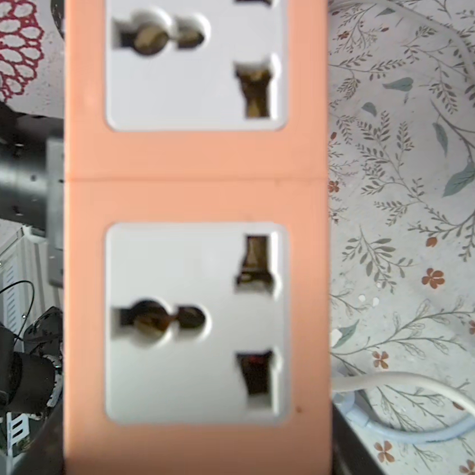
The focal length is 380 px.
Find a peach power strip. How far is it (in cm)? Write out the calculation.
Position in the image: (196, 391)
Edges: (65, 200), (326, 200)
Apparent span = 326 − 65 = 261 px
True span ≈ 5.1 cm
Depth = focal length × true span ÷ apparent span = 380 × 5.1 ÷ 261 = 7.4 cm
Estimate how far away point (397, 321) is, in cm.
32.7
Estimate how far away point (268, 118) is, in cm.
7.3
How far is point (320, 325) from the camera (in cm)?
7.5
